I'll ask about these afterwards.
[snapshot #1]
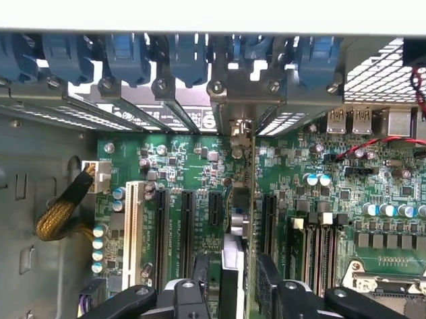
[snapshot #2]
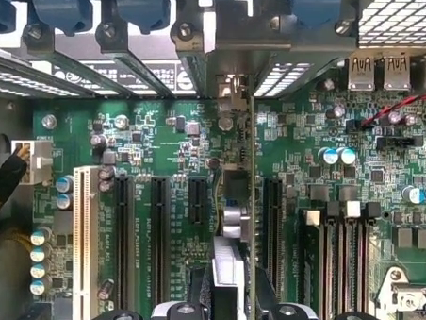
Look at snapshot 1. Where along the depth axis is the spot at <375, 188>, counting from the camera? About 200mm.
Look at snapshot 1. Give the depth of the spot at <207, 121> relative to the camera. About 206mm from the camera.
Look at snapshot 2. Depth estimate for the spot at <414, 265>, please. About 209mm from the camera.
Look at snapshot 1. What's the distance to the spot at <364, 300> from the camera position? Roughly 84mm.
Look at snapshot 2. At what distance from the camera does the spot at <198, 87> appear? Estimated at 170mm.
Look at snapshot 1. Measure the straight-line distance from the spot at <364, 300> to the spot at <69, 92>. Straight line: 127mm.
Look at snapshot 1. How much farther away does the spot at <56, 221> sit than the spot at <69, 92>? Roughly 39mm farther from the camera.
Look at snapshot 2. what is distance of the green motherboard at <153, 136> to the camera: About 208mm.
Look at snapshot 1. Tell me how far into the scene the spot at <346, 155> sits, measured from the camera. Roughly 181mm from the viewpoint.
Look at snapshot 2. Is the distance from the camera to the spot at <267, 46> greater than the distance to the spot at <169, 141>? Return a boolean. False
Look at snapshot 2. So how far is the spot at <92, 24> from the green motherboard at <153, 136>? About 117mm, straight-line.
